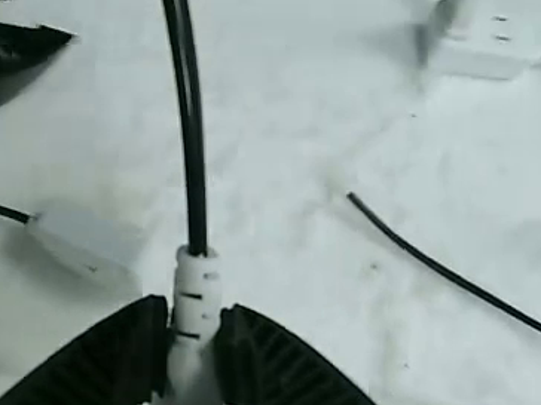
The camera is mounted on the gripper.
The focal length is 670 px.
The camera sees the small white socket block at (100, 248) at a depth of 25.4 centimeters.
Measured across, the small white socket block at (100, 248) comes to 2.5 centimeters.
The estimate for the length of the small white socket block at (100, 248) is 4.4 centimeters.
